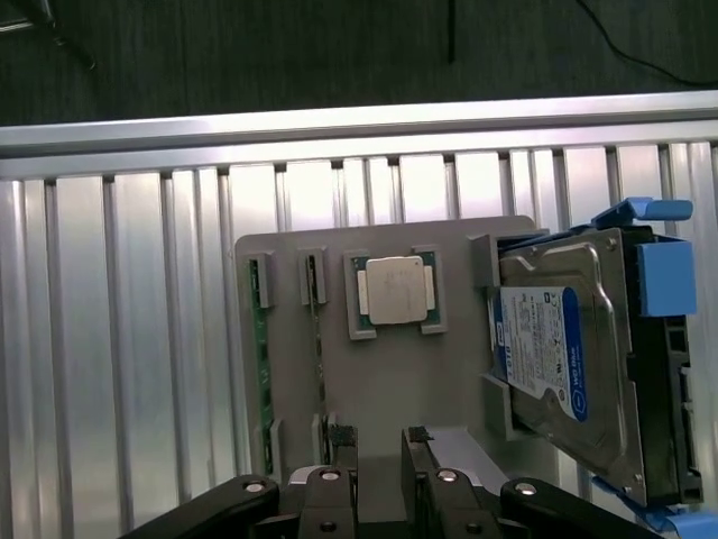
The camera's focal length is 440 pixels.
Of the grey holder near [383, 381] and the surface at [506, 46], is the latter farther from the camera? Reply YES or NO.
YES

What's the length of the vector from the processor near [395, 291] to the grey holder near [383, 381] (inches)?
about 2.5in

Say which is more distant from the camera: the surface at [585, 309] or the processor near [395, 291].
the processor near [395, 291]

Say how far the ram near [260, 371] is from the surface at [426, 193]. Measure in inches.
about 6.5in

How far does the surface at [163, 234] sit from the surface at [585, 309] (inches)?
about 10.4in

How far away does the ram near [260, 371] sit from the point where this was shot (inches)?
about 11.0in

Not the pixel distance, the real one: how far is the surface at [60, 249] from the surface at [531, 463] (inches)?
about 14.0in

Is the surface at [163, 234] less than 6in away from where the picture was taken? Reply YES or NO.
NO

